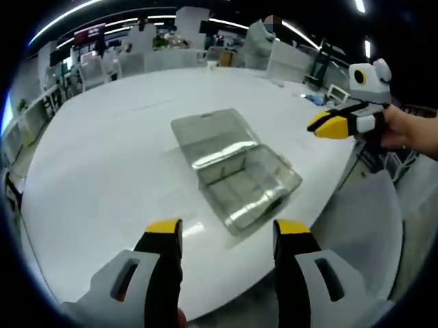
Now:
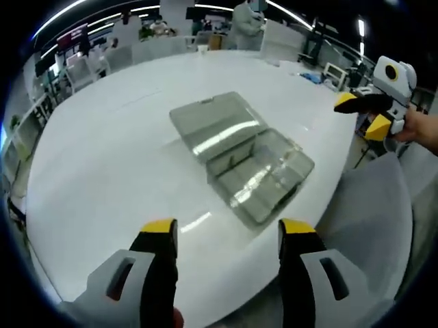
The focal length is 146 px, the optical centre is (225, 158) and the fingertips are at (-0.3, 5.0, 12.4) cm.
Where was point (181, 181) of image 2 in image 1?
[175, 186]
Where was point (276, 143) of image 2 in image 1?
[268, 159]
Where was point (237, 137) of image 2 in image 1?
[230, 150]
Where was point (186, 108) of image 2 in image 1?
[187, 119]
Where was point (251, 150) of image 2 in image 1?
[243, 164]
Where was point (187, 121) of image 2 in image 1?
[187, 132]
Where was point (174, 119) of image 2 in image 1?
[175, 129]
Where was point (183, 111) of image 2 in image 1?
[183, 122]
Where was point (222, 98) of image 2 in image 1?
[221, 114]
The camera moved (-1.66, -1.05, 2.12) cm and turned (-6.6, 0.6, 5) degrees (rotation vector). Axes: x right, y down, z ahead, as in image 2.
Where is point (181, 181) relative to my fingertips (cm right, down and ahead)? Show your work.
Match in image 1: (175, 186)
Lens distortion: small
Corrected for the turn = (175, 186) rotated by (6.6, -0.6, -5) degrees = (176, 173)
Disparity in y = 173 − 181 = -8 px, too small to triangulate
Depth ≈ 23.9 cm
Right of the camera ≈ -7.4 cm
Down from the camera ≈ 3.8 cm
Offset = (right, down, depth) − fingertips = (-7.4, 3.8, 23.9) − (-0.3, 5.0, 12.4) = (-7.1, -1.2, 11.5) cm
If I closed now, would that point be between the fingertips? no
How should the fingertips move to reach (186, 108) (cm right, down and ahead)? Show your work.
Match in image 1: (187, 119)
Lens distortion: small
Corrected for the turn = (187, 119) rotated by (6.6, -0.6, -5) degrees = (180, 104)
Disparity in x = 180 − 186 = -6 px, too small to triangulate
Depth ≈ 25.5 cm
Right of the camera ≈ -7.2 cm
Down from the camera ≈ -9.5 cm
Offset = (right, down, depth) − fingertips = (-7.2, -9.5, 25.5) − (-0.3, 5.0, 12.4) = (-6.9, -14.5, 13.1) cm
If I closed now, would that point be between the fingertips? no
